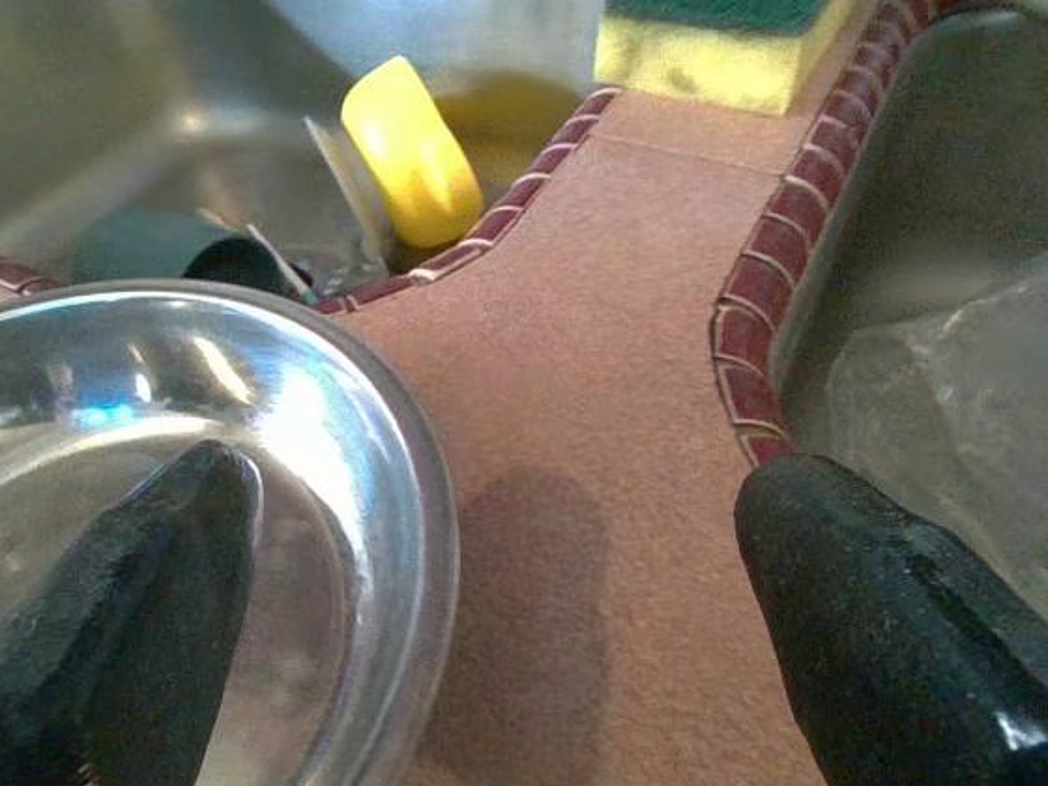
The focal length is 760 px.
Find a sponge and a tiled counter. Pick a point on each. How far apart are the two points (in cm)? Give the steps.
Sponge: at (721, 51), depth ≈ 24.0 cm
Tiled counter: at (597, 377), depth ≈ 17.6 cm
Gap across the image ≈ 12.1 cm
Depth gap = 24.0 - 17.6 = 6.4 cm
Total distance = √(gap across the image² + depth gap²) = √(12.1² + 6.4²) = 13.7 cm
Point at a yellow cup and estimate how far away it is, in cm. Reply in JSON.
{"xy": [407, 150], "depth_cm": 40.0}
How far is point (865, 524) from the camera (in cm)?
7.6
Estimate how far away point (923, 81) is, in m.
0.310
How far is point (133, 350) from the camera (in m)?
0.169
